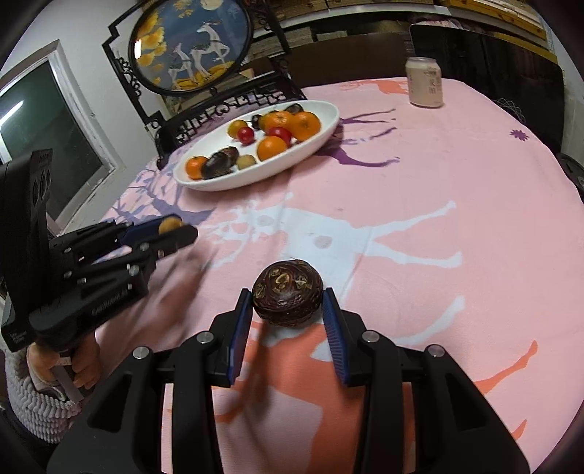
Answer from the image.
The can at (x=424, y=82) and the big dark brown fruit at (x=287, y=298) are 385 millimetres apart.
Seen from the camera, the can at (x=424, y=82) lies at a depth of 249 millimetres.
The camera is separated from the big dark brown fruit at (x=287, y=298) by 112 millimetres.
The actual distance between point (x=450, y=146) and point (x=453, y=154) is close to 20 millimetres.
